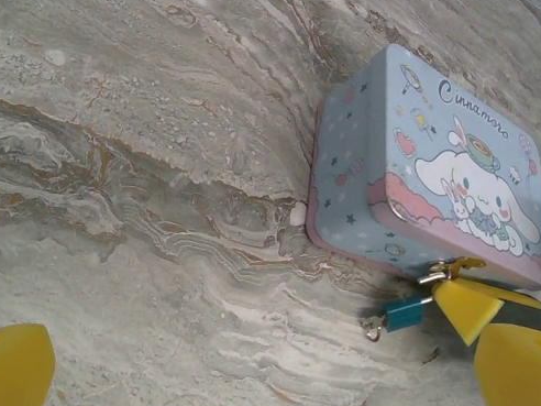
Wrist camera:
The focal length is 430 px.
When you look at this picture and think about how far things are from the camera, which would you say is nearer, the point at 191,223 or the point at 1,259? Answer: The point at 1,259
how far away is the point at 64,314 from the camera in this shot Answer: 19.9 centimeters
What's the camera's distance to the point at 341,214? Answer: 26.2 centimeters
What distance is the point at 529,166 from the camera at? Answer: 33.4 centimeters
Not the pixel distance, the real one: how far is the point at 341,214 from the point at 433,220? Answer: 5.2 centimeters
Give me the range from the camera to the point at 433,220. Answer: 25.1 centimeters
